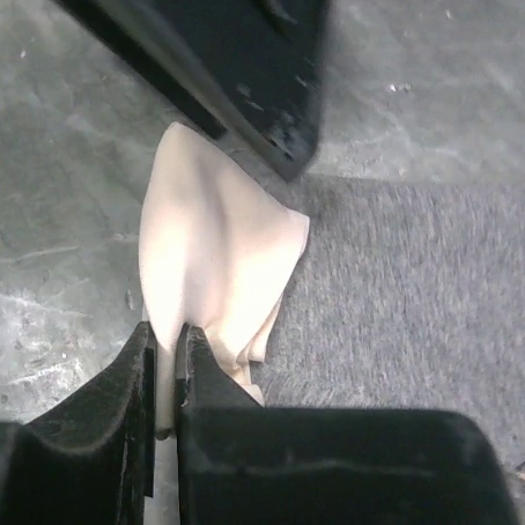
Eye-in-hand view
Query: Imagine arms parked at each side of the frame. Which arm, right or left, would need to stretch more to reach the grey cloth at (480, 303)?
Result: Left
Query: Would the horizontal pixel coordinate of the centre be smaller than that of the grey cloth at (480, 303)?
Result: Yes
